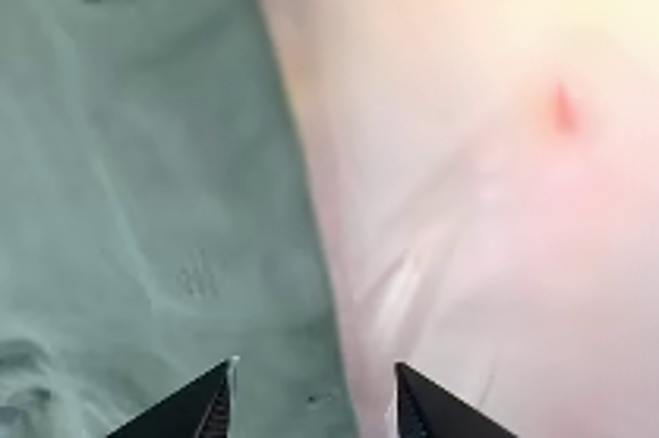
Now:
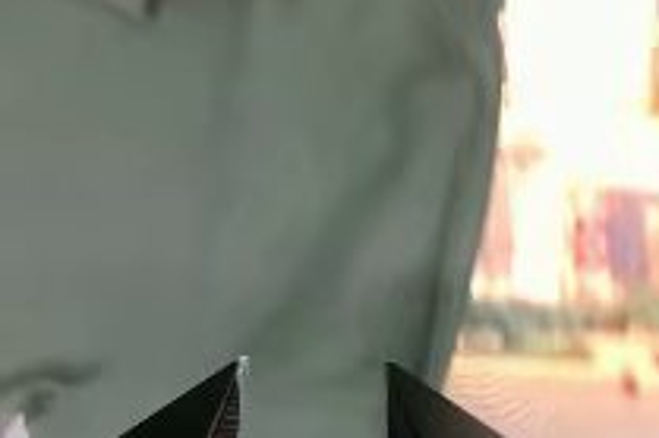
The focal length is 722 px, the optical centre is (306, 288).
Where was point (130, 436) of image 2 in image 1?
on the gripper
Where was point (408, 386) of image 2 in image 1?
on the gripper
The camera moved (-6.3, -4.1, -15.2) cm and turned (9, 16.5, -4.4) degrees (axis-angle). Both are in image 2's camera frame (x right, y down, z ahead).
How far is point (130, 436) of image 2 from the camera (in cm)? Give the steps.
Same point in image 1: it moves with the camera, so can't triangulate
Depth by eye: about 14.7 cm
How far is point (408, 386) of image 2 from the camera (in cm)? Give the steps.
Same point in image 1: it moves with the camera, so can't triangulate
Depth by eye: about 17.9 cm
